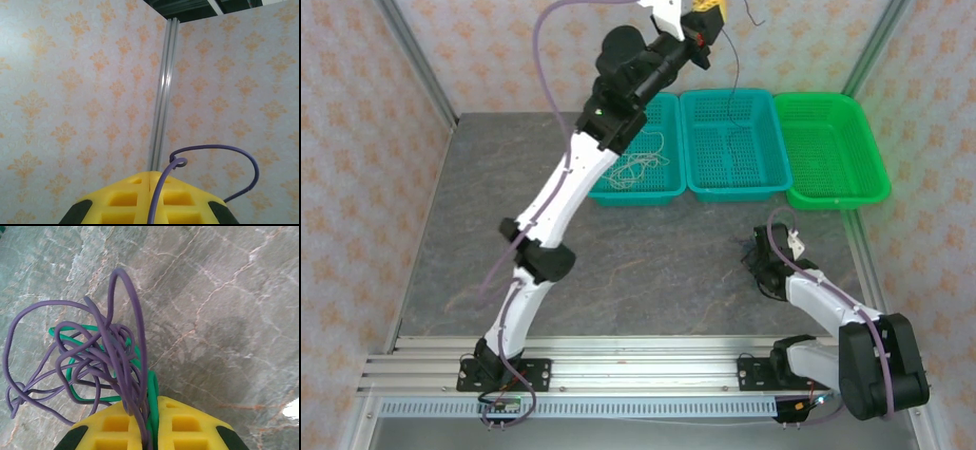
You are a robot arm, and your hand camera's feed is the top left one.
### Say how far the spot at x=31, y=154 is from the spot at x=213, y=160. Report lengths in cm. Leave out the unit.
48.6

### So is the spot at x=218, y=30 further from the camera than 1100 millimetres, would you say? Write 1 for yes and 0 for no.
0

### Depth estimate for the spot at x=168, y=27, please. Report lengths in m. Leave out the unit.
0.655

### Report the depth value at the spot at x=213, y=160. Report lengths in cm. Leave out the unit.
56.8

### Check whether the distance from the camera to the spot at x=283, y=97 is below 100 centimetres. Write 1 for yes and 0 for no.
1

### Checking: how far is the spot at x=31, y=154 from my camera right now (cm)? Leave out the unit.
37.3

